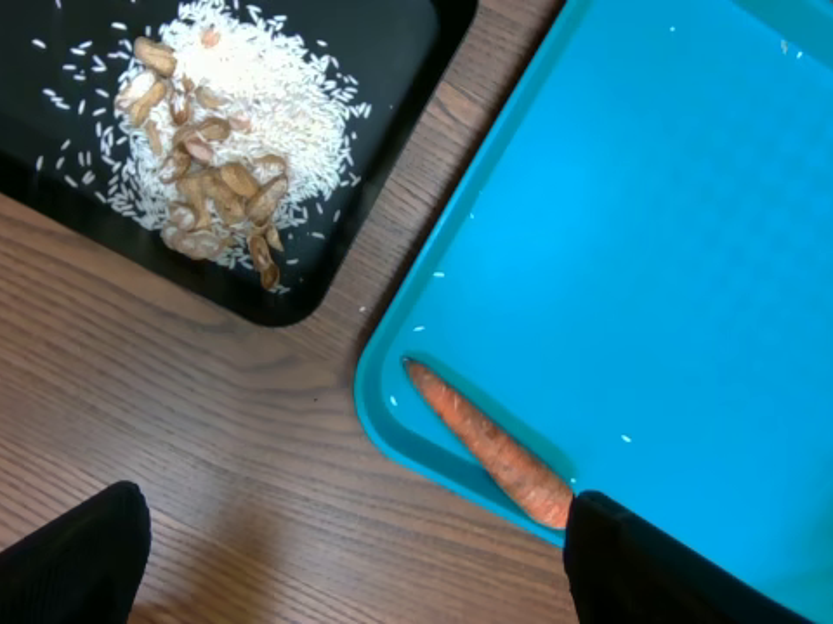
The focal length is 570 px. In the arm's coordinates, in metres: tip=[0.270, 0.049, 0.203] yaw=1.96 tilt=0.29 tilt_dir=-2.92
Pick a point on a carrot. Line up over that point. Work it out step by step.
Carrot: at (533, 486)
Spot straight below the gripper: (339, 310)
Offset right in the image ≈ 0.102 m
Offset up in the image ≈ -0.089 m
Image right, in the arm's axes = (cos(yaw), sin(yaw)) = (cos(1.96), sin(1.96)) = (-0.379, 0.925)
Image up, in the arm's axes = (-sin(yaw), cos(yaw)) = (-0.925, -0.379)
Move = offset right × image right + offset up × image up = 0.102 × (-0.379, 0.925) + (-0.089) × (-0.925, -0.379) = (0.044, 0.128) m
Goal = tip + move = (0.270, 0.049) + (0.044, 0.128) = (0.314, 0.177) m
Length of the move = √(0.044² + 0.128²) = 0.135 m
Already lined up (within 0.02 m)? 0.135 ≥ 0.02, so no
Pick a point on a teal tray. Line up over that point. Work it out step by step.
Teal tray: at (656, 295)
Spot straight below the gripper: (339, 310)
Offset right in the image ≈ 0.171 m
Offset up in the image ≈ 0.009 m
Image right, in the arm's axes = (cos(yaw), sin(yaw)) = (cos(1.96), sin(1.96)) = (-0.379, 0.925)
Image up, in the arm's axes = (-sin(yaw), cos(yaw)) = (-0.925, -0.379)
Move = offset right × image right + offset up × image up = 0.171 × (-0.379, 0.925) + 0.009 × (-0.925, -0.379) = (-0.073, 0.155) m
Goal = tip + move = (0.270, 0.049) + (-0.073, 0.155) = (0.197, 0.204) m
Length of the move = √((-0.073)² + 0.155²) = 0.171 m
Already lined up (within 0.02 m)? 0.171 ≥ 0.02, so no
